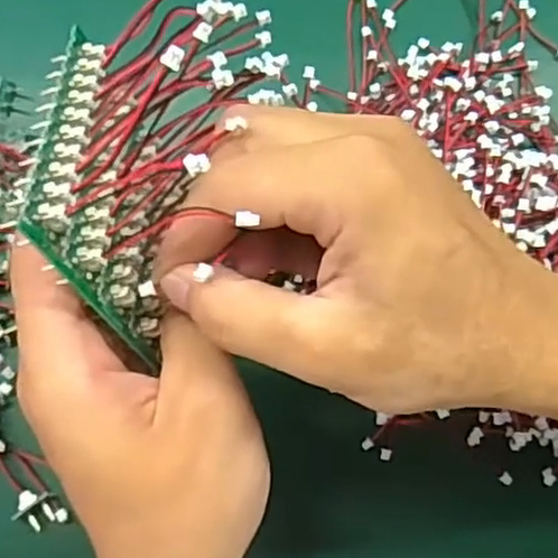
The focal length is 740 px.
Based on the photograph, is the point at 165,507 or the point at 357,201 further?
the point at 165,507

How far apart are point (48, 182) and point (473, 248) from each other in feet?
0.371

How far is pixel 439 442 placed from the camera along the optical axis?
31.5 centimetres

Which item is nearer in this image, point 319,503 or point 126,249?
point 126,249

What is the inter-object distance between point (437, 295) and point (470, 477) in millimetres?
161

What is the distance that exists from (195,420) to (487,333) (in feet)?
0.282

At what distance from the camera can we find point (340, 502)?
1.023ft

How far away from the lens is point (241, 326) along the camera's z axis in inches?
7.91

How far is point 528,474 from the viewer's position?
311 mm

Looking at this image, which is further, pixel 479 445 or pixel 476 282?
pixel 479 445

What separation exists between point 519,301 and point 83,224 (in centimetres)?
12.4

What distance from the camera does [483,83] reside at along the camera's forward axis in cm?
34.1

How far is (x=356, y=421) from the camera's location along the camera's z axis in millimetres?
315

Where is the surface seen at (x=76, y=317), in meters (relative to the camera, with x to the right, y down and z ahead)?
(-0.057, 0.011, 0.221)

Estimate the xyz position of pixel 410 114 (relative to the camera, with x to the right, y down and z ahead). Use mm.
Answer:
(57, -71, 316)

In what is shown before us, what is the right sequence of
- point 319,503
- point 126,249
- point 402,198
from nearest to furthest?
1. point 402,198
2. point 126,249
3. point 319,503

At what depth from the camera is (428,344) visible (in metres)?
0.188

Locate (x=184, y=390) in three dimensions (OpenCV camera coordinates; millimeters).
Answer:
(-26, 32, 218)

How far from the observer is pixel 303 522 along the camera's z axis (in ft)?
1.013

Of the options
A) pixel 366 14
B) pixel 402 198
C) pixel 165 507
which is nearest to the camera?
pixel 402 198

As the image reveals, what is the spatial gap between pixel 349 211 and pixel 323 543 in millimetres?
178

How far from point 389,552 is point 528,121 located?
0.204 metres

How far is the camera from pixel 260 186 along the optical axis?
19.4cm
